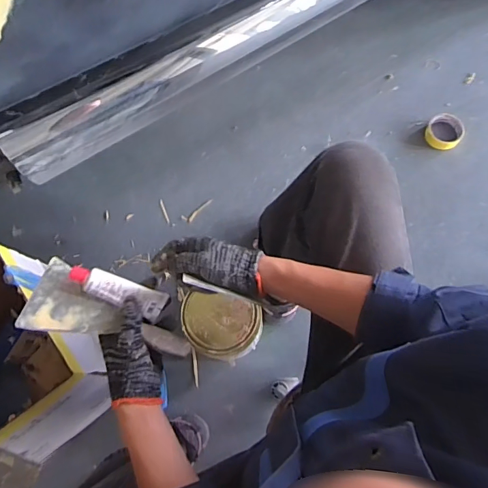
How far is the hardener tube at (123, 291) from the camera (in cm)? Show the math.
Edges: (71, 268), (163, 309)
Physical size ≈ 13.1 cm
Size in the image = sqrt((163 - 71)^2 + (309 - 268)^2) = 101 px
Focal length ≈ 420 px
Depth = focal length * physical size / size in the image = 420 * 13.1 / 101 = 54.5 cm
